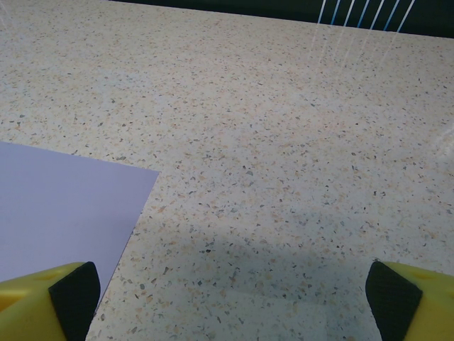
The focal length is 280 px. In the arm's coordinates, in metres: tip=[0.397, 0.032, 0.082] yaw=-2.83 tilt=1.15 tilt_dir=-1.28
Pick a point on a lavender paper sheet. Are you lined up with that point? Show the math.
Lavender paper sheet: pixel (72, 207)
Going straight down, the gripper lands at: (224, 324)
Offset right in the picture ≈ -0.106 m
Offset up in the picture ≈ 0.070 m
Picture right, in the arm's axes = (cos(yaw), sin(yaw)) = (cos(-2.83), sin(-2.83)) = (-0.952, -0.307)
Picture up, in the arm's axes = (-sin(yaw), cos(yaw)) = (0.307, -0.952)
Move = offset right · picture right + offset up · picture up = -0.106 · (-0.952, -0.307) + 0.070 · (0.307, -0.952) = (0.122, -0.034) m
Target = tip + move = (0.397, 0.032) + (0.122, -0.034) = (0.519, -0.002) m
Distance to move = √(0.122² + (-0.034)²) = 0.127 m
Lined up (within 0.02 m)? 0.127 ≥ 0.02, so no
